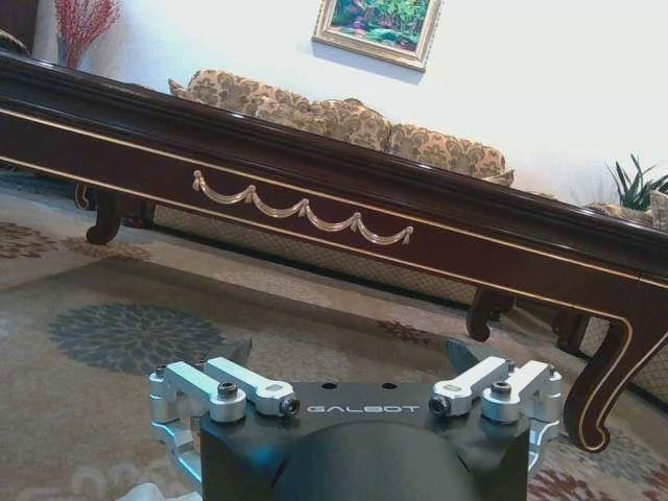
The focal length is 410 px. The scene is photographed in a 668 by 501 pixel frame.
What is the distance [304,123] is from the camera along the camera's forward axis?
240.8 cm

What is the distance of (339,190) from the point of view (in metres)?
0.823

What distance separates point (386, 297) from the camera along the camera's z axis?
6.353 ft

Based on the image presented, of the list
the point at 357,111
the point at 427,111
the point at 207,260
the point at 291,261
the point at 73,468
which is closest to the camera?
the point at 73,468

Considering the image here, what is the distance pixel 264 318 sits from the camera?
1.232m

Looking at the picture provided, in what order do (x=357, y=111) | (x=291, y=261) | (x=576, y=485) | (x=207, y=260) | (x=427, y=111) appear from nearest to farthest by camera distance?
(x=576, y=485) → (x=207, y=260) → (x=291, y=261) → (x=357, y=111) → (x=427, y=111)

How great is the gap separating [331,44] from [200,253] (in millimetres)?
1786

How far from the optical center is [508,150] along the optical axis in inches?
112.91

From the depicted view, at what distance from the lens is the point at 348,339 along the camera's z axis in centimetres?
124.1

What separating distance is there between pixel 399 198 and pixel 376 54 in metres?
2.314

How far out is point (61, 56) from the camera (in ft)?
8.503

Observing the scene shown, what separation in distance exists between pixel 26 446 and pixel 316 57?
9.071ft

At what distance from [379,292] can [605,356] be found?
1150 millimetres

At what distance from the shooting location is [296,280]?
1.836 meters

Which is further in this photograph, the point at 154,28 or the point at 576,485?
the point at 154,28

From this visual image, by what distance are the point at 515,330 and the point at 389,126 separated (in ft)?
4.738

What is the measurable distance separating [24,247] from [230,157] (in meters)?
0.923

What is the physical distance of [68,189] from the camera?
2461mm

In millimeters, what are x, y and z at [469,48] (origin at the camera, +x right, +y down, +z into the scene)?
(956, -1395, 2763)

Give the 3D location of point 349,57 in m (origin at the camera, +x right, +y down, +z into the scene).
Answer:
(0.139, -1.333, 2.777)

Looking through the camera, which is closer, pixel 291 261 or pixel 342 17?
pixel 291 261

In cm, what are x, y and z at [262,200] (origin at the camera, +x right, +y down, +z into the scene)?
(-13.4, -10.6, 83.0)

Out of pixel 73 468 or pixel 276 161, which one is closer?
pixel 73 468
